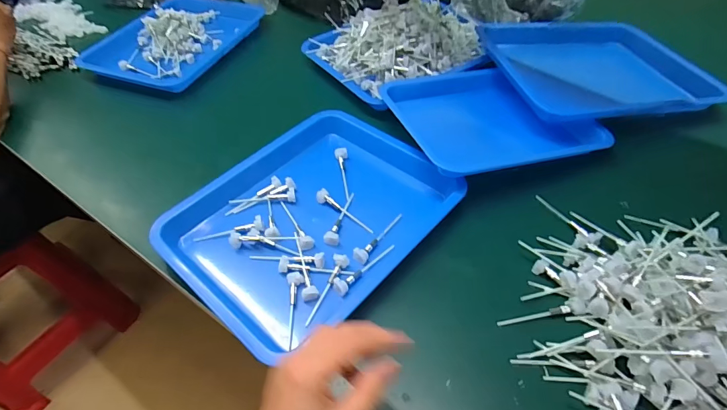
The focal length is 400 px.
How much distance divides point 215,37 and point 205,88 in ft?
0.46

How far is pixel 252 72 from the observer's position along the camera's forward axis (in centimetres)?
82.7

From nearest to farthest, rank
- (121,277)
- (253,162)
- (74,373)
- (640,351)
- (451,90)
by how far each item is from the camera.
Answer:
(640,351) < (253,162) < (451,90) < (74,373) < (121,277)

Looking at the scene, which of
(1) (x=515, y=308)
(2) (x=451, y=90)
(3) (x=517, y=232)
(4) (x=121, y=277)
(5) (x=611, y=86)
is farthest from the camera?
(4) (x=121, y=277)

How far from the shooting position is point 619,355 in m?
0.38

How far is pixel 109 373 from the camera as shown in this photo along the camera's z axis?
108.0 cm

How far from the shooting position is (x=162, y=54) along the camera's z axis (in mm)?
806

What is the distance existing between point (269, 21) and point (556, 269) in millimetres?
788

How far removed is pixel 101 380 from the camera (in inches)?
42.14

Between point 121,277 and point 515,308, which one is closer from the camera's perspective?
point 515,308

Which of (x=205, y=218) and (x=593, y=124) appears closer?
(x=205, y=218)

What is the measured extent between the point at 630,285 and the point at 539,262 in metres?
0.09

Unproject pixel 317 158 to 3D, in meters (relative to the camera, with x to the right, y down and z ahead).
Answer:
(-0.073, -0.071, 0.613)

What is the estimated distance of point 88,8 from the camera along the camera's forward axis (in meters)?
1.00

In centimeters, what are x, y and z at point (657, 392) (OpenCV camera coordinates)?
(25.2, 16.2, 35.5)

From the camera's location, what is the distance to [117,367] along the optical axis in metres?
1.10

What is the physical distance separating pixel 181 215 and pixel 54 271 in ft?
2.84

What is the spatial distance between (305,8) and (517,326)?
0.81 metres

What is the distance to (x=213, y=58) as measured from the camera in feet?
2.63

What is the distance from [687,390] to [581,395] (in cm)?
7.8

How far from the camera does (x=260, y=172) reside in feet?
1.86

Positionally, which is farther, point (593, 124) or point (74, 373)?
point (74, 373)

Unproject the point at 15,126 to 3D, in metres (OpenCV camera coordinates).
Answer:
(-0.633, -0.142, 0.693)
